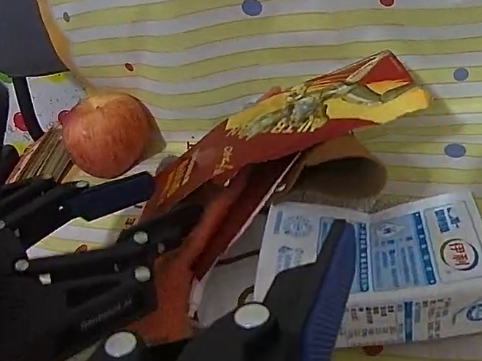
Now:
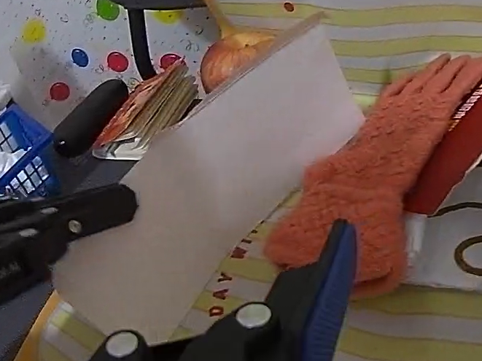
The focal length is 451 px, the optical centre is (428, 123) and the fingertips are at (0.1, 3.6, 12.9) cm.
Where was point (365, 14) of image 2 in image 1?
[189, 67]
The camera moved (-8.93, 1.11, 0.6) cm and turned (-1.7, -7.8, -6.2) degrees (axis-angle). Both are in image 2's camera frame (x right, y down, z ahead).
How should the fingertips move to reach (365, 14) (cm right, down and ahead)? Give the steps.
In image 1: (189, 67)
Lens distortion: too large to triangulate
Estimated depth ≈ 32.7 cm
Right of the camera ≈ -4.6 cm
Down from the camera ≈ -8.1 cm
From the fingertips = (right, down, depth) - fingertips = (-4.6, -8.1, 32.7) - (0.1, 3.6, 12.9) = (-4.7, -11.7, 19.8) cm
Is that point where the fingertips would close? no
